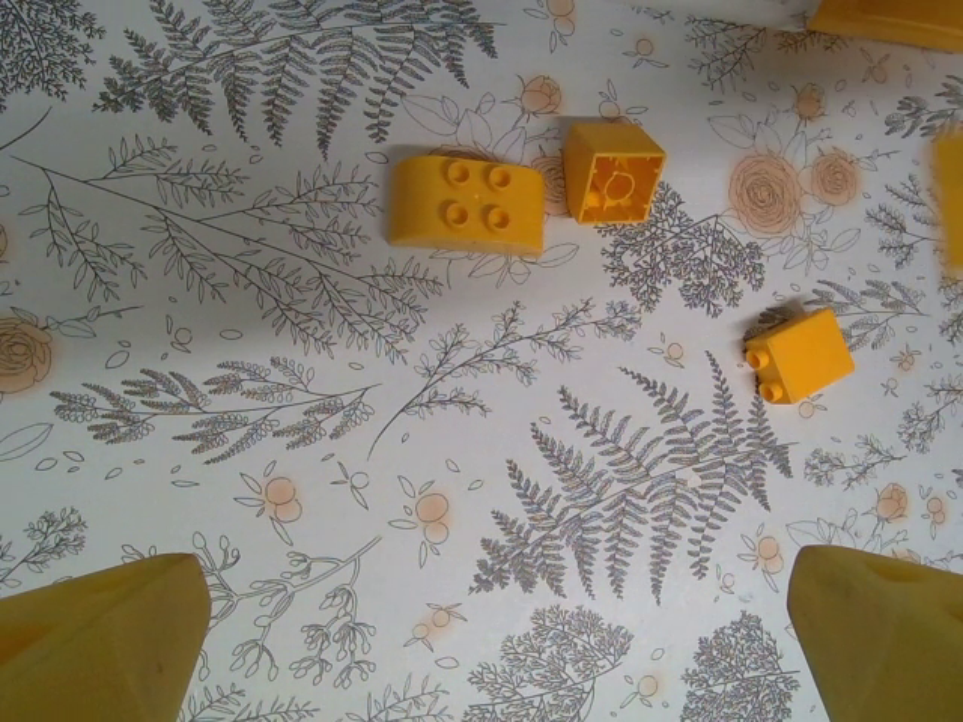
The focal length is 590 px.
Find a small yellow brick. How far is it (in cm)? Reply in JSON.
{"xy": [796, 355], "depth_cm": 25.6}
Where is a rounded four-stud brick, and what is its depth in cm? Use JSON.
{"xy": [462, 200], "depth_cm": 22.3}
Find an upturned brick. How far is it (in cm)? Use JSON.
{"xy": [613, 169], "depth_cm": 23.5}
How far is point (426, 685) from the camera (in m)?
0.227
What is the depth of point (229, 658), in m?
0.212
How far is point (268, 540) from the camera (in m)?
0.217
